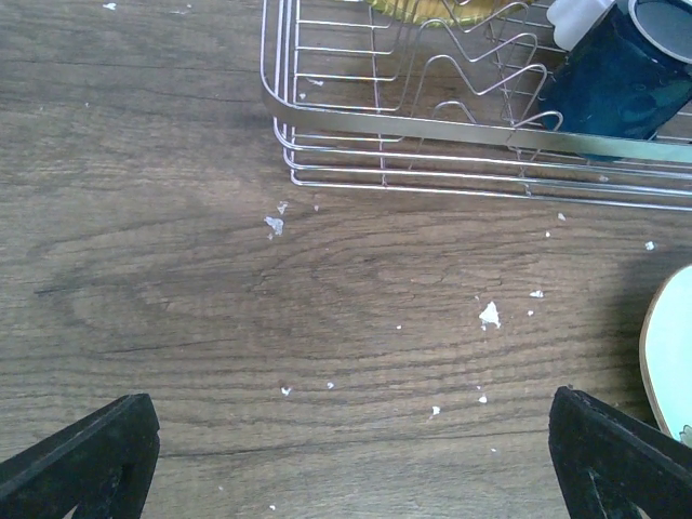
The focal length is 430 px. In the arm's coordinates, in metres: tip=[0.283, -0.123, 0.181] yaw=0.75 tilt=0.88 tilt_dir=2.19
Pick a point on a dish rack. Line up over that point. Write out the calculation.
Dish rack: pixel (433, 128)
Going straight down, the gripper lands at: (309, 442)
Gap right in the image ≈ 0.054 m
Gap up in the image ≈ 0.147 m
Image right, in the arm's axes = (cos(yaw), sin(yaw)) = (cos(0.75), sin(0.75)) = (0.732, 0.682)
Image up, in the arm's axes = (-sin(yaw), cos(yaw)) = (-0.682, 0.732)
Move = gap right × image right + gap up × image up = 0.054 × (0.732, 0.682) + 0.147 × (-0.682, 0.732) = (-0.061, 0.144) m
New position = tip + move = (0.283, -0.123) + (-0.061, 0.144) = (0.222, 0.021) m
Distance to move = √((-0.061)² + 0.144²) = 0.156 m
Lined up to begin with (within 0.02 m)? 0.156 ≥ 0.02, so no
